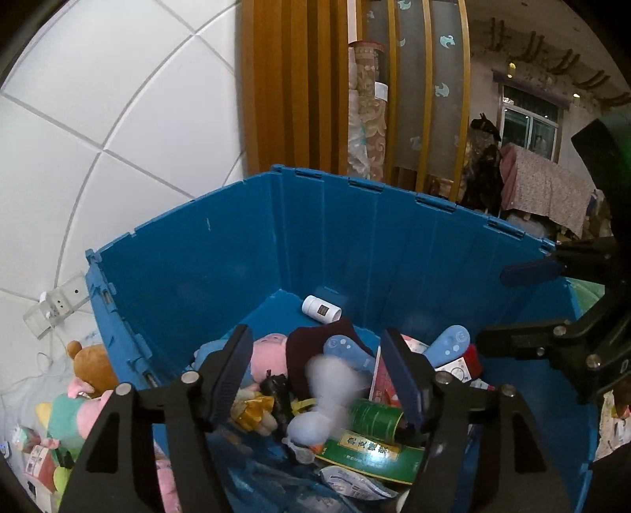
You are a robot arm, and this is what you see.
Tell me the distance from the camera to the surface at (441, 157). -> ~118.9 centimeters.
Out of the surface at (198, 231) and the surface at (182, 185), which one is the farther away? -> The surface at (182, 185).
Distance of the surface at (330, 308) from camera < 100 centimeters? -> Yes.
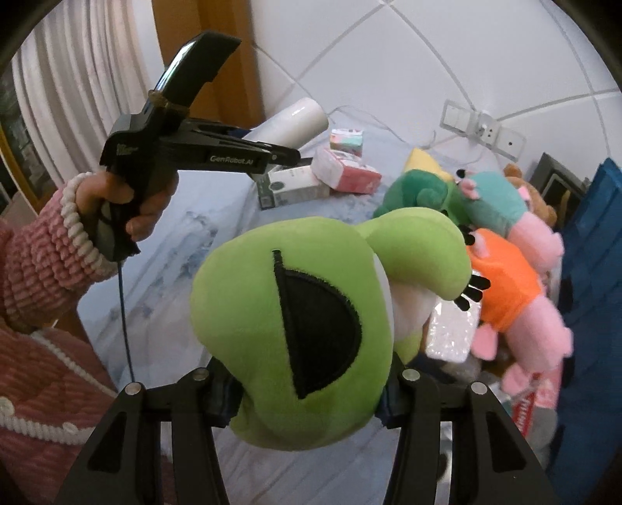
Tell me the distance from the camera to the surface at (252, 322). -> ~7.2 centimeters.
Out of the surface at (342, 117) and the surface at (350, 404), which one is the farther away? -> The surface at (342, 117).
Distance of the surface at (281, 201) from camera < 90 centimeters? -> Yes.
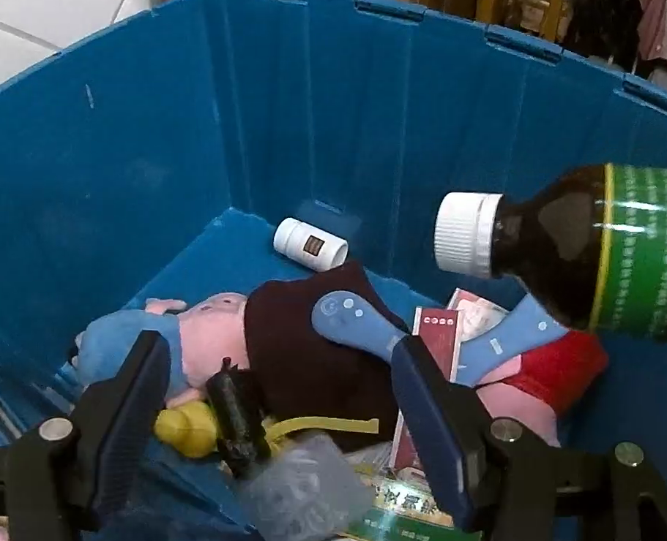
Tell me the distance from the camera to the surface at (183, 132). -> ~46.9 centimeters.
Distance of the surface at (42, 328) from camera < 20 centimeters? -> No.
